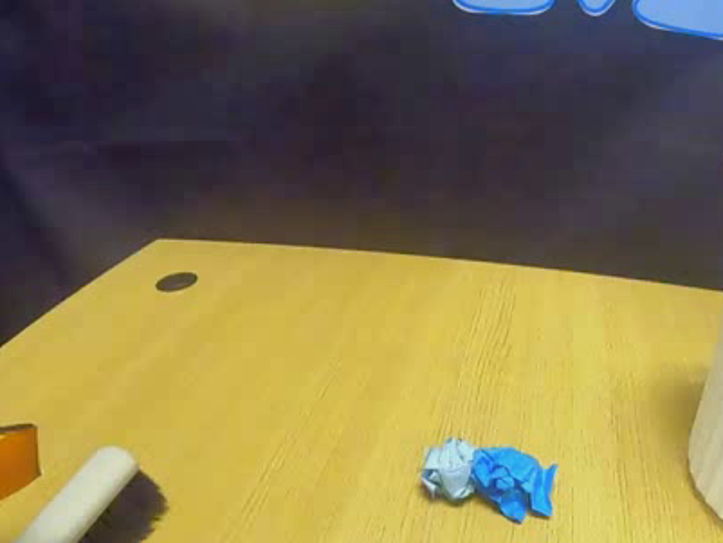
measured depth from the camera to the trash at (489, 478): 0.333 m
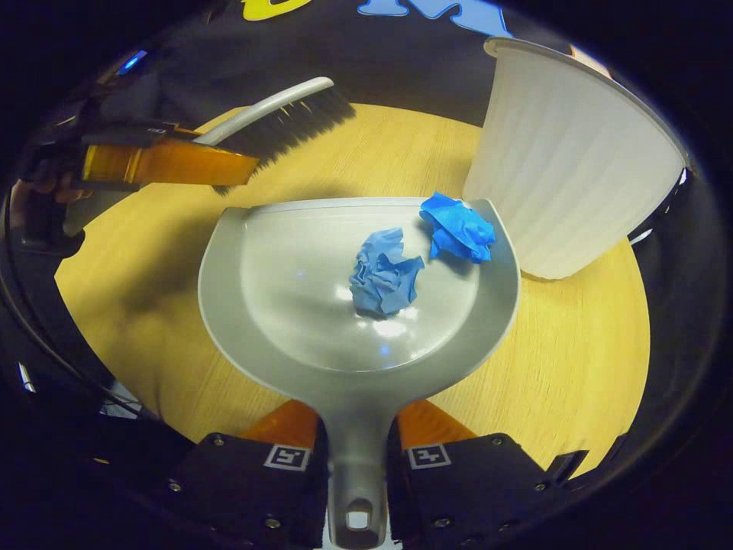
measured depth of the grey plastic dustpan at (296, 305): 0.164 m
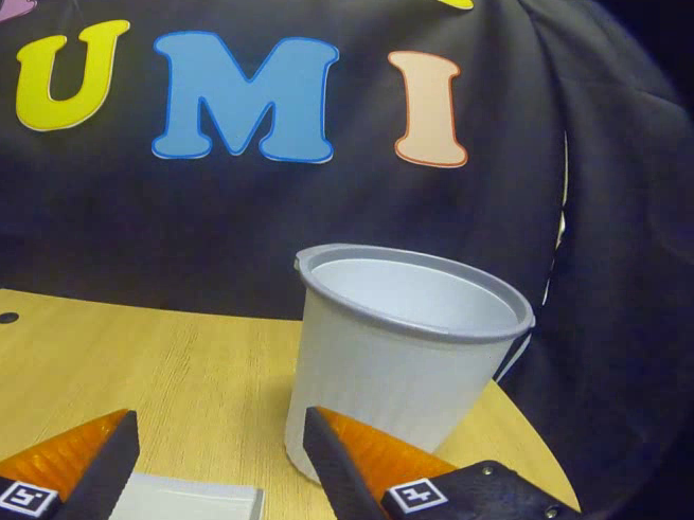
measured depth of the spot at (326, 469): 0.104 m
